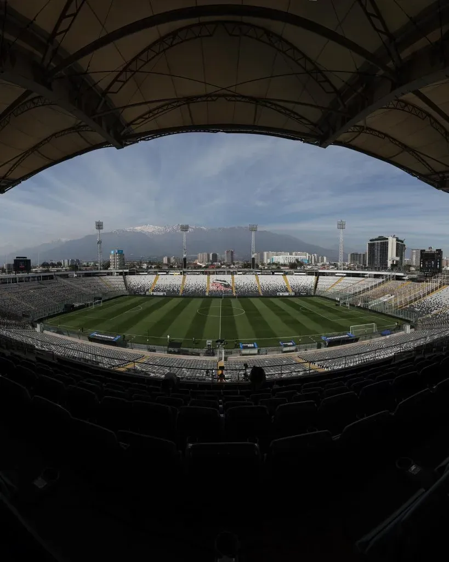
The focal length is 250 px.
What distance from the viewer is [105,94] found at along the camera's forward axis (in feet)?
33.3

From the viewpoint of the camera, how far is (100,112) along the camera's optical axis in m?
10.4

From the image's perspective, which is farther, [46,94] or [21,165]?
[21,165]

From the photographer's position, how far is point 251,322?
3553 cm

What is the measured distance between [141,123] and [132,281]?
2284 inches

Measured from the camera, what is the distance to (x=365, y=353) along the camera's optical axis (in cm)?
1546

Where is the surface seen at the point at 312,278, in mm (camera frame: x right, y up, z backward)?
(23337, 652, -66438)

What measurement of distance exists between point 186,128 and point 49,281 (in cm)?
5508

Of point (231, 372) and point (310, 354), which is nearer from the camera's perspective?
point (231, 372)

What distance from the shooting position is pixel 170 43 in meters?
9.27

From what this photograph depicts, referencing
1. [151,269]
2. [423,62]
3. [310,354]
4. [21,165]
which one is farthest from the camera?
[151,269]

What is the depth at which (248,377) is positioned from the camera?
12.1 m

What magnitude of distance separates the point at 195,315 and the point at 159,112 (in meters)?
30.2

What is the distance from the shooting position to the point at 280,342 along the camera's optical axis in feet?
84.9

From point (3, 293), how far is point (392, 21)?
5370 cm

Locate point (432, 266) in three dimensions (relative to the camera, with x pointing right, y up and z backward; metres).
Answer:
(41.97, 2.93, -50.75)

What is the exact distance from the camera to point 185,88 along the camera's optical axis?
11273mm

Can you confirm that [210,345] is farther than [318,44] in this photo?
Yes

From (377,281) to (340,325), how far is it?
29.9m

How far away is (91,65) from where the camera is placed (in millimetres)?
9406

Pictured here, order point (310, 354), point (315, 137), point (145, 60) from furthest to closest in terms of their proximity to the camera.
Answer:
point (310, 354) > point (315, 137) > point (145, 60)

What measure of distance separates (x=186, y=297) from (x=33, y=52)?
163ft

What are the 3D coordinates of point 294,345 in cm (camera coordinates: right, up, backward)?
(646, -598, -2333)
